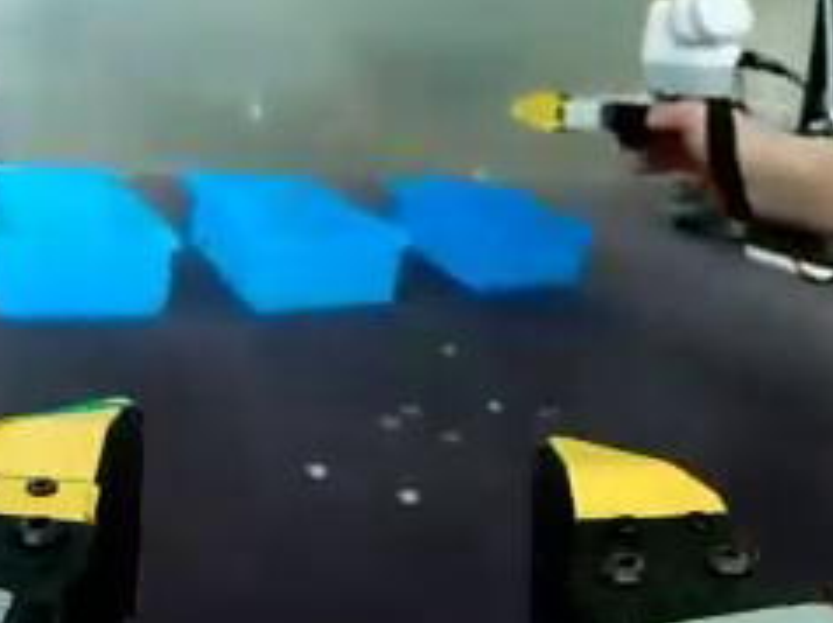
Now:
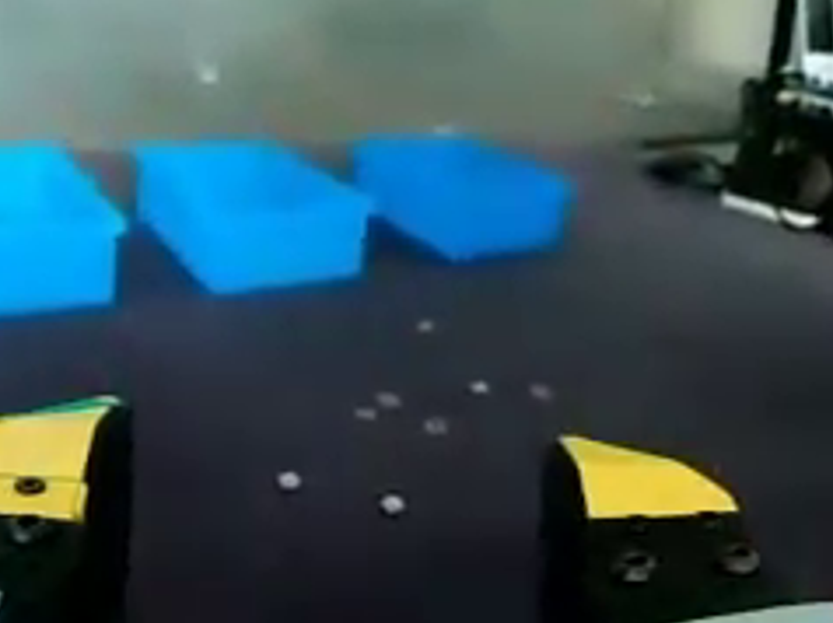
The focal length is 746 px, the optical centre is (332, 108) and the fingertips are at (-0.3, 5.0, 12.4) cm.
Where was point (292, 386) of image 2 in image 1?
[322, 398]
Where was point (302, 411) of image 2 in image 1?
[329, 420]
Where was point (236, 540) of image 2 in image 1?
[255, 543]
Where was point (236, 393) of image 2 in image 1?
[271, 403]
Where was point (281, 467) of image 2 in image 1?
[309, 465]
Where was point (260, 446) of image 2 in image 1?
[291, 448]
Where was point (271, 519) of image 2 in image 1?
[290, 524]
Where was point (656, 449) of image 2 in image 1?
[645, 450]
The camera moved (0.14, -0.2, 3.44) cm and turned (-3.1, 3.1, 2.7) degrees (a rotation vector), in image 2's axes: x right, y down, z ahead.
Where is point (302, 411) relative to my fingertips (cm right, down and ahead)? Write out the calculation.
In image 1: (329, 420)
Lens distortion: too large to triangulate
Depth by eye ~ 32.4 cm
Right of the camera ~ -1.4 cm
Down from the camera ~ 14.0 cm
Offset = (right, down, depth) - fingertips = (-1.4, 14.0, 32.4) - (-0.3, 5.0, 12.4) = (-1.1, 9.0, 20.0) cm
Is that point where the fingertips would close? no
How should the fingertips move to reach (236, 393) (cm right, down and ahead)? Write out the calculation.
In image 1: (271, 403)
Lens distortion: large, but it mostly cancels out here
With the camera's turn undone = (271, 403) rotated by (3.1, -3.1, -2.7) degrees = (245, 362)
Shift in y = 362 - 393 = -31 px
Pixels from centre = 362 - 108 = 254 px
Depth = (focal length * move down - pixels from centre * move ahead) / shift = (746 * (-0.2) - 254 * 3.44) / (-31) = (-149.2 - 873.76) / (-31) = -1022.96 / (-31) = 33.0 cm
Right of the camera ~ -4.5 cm
Down from the camera ~ 13.4 cm
Offset = (right, down, depth) - fingertips = (-4.5, 13.4, 33.0) - (-0.3, 5.0, 12.4) = (-4.2, 8.4, 20.6) cm
Is that point where the fingertips would close? no
